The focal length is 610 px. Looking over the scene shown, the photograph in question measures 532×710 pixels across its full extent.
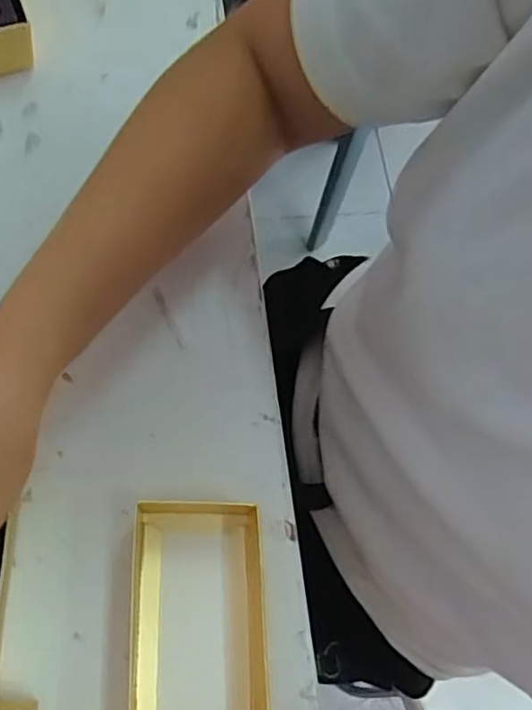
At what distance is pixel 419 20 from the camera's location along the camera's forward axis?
26.4 centimetres

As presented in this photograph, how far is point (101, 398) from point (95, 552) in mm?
77

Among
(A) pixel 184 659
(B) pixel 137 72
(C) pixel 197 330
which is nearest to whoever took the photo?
(A) pixel 184 659

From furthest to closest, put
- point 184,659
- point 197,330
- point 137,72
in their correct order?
point 137,72 > point 197,330 > point 184,659

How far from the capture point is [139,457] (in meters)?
0.30

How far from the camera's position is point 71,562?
0.27 meters

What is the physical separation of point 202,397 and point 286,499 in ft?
0.22

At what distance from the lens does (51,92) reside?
1.206 ft

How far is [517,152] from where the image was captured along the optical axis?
0.809 feet

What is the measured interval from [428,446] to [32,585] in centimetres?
19.7

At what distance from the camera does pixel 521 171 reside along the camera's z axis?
0.24 metres

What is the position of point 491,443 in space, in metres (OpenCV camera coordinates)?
(0.085, 0.038, 0.264)

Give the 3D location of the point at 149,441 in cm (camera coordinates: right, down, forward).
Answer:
(-6.3, 4.6, 30.2)

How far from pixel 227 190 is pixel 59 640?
0.23 metres

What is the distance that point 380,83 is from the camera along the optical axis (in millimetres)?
283

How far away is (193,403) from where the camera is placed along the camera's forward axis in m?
0.31

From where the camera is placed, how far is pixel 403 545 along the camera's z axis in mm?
338

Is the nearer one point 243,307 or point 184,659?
point 184,659

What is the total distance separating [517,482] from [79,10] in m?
0.37

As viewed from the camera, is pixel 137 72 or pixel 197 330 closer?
pixel 197 330

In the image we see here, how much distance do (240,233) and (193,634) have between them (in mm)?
219

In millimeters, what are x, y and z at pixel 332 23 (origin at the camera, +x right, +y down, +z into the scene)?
(23, -138, 282)
